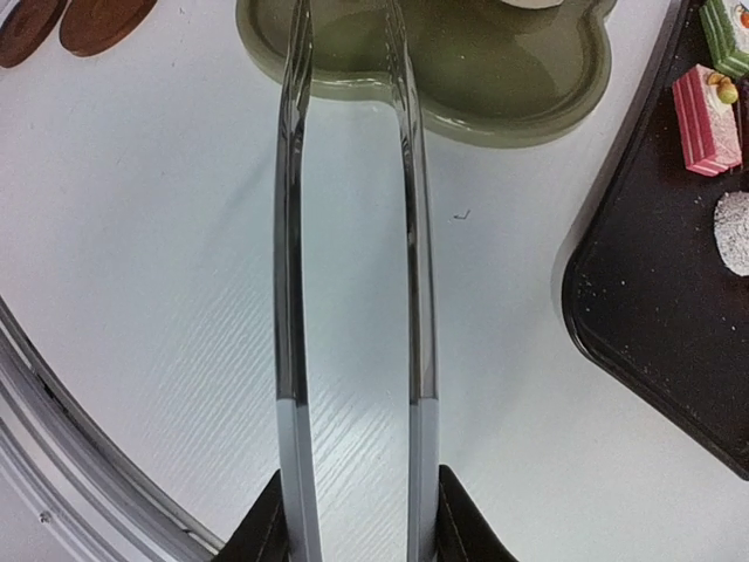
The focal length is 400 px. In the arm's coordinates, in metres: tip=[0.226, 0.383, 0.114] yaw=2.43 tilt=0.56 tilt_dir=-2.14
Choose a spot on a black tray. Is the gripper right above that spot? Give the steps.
Black tray: pixel (657, 310)
Spot straight below the gripper: (383, 398)
Offset right in the image: about 0.165 m
Offset up in the image: about 0.041 m
Image right, in the arm's axes = (cos(yaw), sin(yaw)) = (cos(2.43), sin(2.43)) = (-0.757, 0.653)
Image up, in the arm's axes = (-sin(yaw), cos(yaw)) = (-0.653, -0.757)
Move = offset right * image right + offset up * image up = 0.165 * (-0.757, 0.653) + 0.041 * (-0.653, -0.757) = (-0.152, 0.077) m
Goal = tip + move = (0.226, 0.383) + (-0.152, 0.077) = (0.074, 0.460) m
Distance to move = sqrt((-0.152)^2 + 0.077^2) = 0.170 m
Lined up (within 0.02 m)? 0.170 >= 0.02, so no
